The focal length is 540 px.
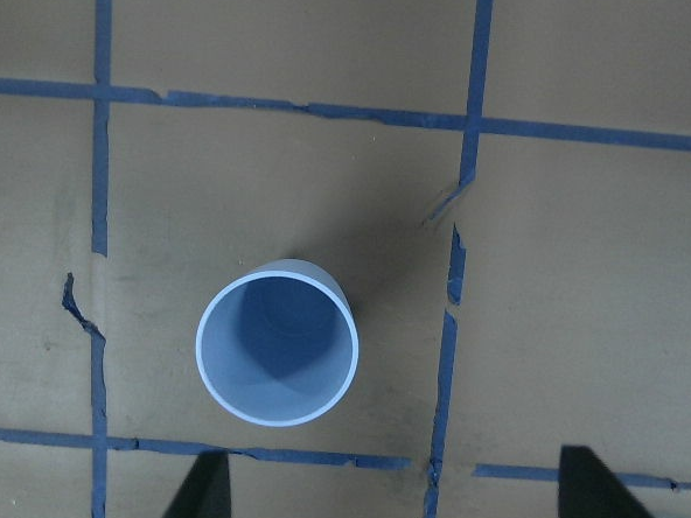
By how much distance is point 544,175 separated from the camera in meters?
0.35

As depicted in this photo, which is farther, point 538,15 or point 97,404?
point 97,404

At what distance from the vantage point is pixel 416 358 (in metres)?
0.37

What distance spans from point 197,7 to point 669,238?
1.100ft

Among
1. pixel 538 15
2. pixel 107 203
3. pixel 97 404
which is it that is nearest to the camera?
pixel 538 15

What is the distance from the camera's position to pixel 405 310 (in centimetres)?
36.2

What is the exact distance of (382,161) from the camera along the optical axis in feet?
1.13

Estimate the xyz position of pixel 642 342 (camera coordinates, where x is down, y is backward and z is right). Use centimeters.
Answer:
(5.7, -36.3, 20.3)

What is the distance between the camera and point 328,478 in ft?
1.25

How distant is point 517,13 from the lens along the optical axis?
0.33 meters

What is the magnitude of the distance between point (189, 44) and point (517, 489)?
1.220 ft

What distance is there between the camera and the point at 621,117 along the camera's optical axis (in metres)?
0.34

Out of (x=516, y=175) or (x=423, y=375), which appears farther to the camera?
(x=423, y=375)

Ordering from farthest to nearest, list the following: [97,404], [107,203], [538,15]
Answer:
[97,404] > [107,203] > [538,15]

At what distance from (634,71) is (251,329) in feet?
0.95

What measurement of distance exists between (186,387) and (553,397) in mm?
254

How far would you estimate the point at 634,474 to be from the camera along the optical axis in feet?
1.24

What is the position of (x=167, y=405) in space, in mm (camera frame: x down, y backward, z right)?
(101, -374, -123)

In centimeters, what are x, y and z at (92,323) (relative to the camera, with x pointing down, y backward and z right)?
(4.4, -36.5, -17.0)

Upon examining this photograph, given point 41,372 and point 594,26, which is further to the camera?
point 41,372

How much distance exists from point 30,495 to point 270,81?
1.099 ft

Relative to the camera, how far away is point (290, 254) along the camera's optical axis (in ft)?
1.17

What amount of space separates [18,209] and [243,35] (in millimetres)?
184
